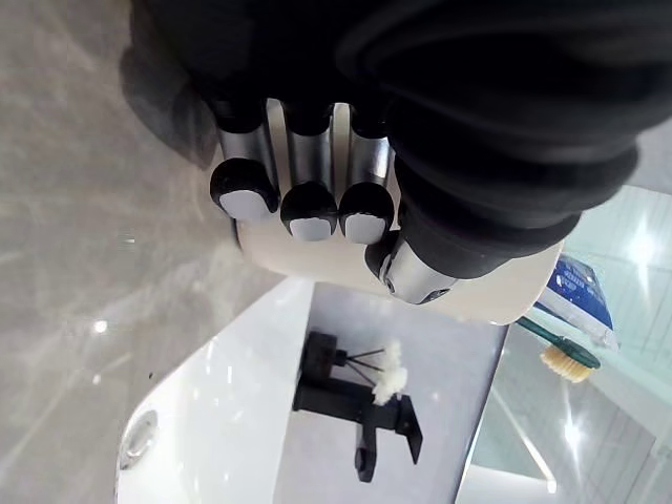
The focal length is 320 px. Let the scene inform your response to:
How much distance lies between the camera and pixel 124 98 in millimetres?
74

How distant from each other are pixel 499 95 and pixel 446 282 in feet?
0.186

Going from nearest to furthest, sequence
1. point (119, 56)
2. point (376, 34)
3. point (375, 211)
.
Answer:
point (376, 34) → point (119, 56) → point (375, 211)

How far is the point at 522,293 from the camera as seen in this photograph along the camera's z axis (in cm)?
12.1

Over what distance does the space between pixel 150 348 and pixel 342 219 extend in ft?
0.244

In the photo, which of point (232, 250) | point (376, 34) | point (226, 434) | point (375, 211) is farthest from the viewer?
point (226, 434)

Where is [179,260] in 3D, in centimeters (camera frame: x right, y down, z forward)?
(-5.7, 0.0, 10.7)

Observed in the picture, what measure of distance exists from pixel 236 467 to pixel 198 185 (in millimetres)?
411

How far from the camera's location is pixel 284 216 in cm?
10.8

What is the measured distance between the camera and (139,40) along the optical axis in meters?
0.075

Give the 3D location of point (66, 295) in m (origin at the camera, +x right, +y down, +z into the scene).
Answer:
(-0.062, 0.008, 0.070)

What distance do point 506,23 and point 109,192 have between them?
3.38 inches

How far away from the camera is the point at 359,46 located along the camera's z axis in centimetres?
5.1

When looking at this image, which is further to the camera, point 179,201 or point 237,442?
point 237,442

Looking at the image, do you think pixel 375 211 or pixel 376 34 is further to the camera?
pixel 375 211

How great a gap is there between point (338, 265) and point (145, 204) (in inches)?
2.88

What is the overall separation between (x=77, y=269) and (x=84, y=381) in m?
0.029

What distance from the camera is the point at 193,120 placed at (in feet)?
0.329

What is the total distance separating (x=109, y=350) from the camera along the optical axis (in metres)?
0.085

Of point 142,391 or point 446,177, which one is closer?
point 446,177

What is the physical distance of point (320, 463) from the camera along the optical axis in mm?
533

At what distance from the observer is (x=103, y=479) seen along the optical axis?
0.088 m

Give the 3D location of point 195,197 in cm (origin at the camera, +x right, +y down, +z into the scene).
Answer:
(-5.3, -2.2, 11.0)
